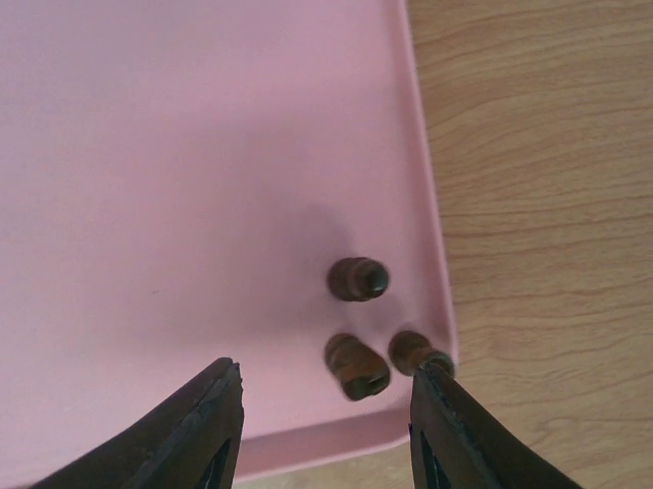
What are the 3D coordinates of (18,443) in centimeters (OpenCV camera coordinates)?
(-10.7, 6.9, 13.7)

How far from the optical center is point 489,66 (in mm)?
176

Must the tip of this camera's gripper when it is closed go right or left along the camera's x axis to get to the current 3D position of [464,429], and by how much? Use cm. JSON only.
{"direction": "right", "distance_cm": 2.1}

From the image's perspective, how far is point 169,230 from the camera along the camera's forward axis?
0.15 metres

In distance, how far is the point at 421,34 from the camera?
0.17 m

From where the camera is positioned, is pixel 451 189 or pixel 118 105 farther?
pixel 451 189

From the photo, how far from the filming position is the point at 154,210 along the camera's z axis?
0.15m

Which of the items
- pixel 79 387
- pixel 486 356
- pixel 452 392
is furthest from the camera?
pixel 486 356

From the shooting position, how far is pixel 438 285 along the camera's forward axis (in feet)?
0.52

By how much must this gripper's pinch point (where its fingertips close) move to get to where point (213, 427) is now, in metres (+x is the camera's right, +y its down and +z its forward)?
(-0.023, 0.001, -0.019)

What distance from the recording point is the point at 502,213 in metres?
0.17

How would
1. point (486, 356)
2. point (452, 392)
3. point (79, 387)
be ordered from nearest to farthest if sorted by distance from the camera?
1. point (452, 392)
2. point (79, 387)
3. point (486, 356)

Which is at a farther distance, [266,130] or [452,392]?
[266,130]

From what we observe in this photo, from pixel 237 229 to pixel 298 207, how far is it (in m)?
0.03

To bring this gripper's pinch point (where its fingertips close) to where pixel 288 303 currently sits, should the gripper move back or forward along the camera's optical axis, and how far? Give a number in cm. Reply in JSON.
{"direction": "forward", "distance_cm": 5.9}

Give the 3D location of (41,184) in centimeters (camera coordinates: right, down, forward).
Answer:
(-10.3, -2.1, 14.3)

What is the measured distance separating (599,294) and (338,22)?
0.541 ft

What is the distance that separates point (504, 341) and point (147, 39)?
189mm

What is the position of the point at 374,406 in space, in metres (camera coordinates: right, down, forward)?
(0.019, 0.064, 0.157)

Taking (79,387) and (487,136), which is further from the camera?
(487,136)

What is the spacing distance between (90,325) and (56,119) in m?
0.08

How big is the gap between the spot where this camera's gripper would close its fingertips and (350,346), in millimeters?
47

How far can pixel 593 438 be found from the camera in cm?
17.4

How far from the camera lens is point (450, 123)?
0.17 m

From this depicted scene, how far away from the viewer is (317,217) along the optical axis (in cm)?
15.8

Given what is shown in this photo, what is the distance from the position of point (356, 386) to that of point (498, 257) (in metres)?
0.09

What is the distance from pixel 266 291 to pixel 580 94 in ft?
0.55
